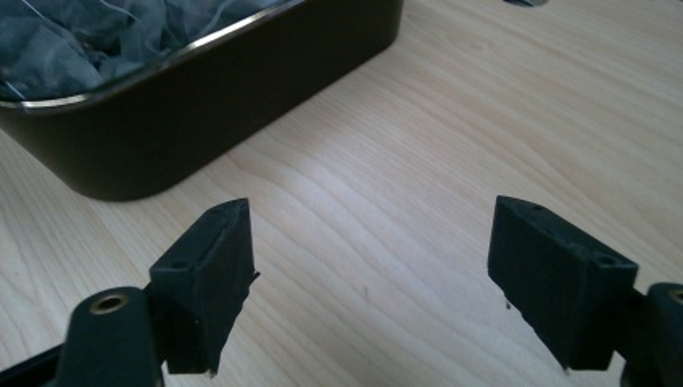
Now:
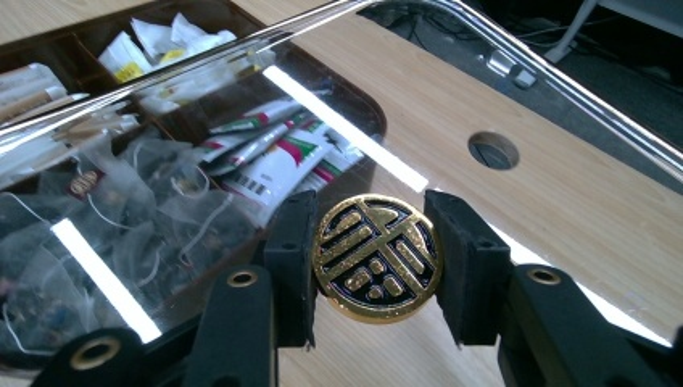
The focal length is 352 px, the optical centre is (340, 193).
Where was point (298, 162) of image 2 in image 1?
out of view
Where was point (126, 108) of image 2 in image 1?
out of view
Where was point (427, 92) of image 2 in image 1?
out of view
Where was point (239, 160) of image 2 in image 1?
out of view
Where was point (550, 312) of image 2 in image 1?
on the gripper
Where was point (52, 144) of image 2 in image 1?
out of view
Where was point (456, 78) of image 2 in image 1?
out of view
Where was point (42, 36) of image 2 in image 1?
out of view
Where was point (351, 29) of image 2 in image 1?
out of view
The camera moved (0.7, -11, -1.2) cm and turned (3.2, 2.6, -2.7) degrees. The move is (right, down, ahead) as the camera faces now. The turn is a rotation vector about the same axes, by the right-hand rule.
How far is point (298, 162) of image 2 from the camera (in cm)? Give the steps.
In image 1: out of view, so can't triangulate
Depth by eye ≈ 23.5 cm
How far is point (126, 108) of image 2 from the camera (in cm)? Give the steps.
In image 1: out of view, so can't triangulate
Depth by eye ≈ 24.9 cm
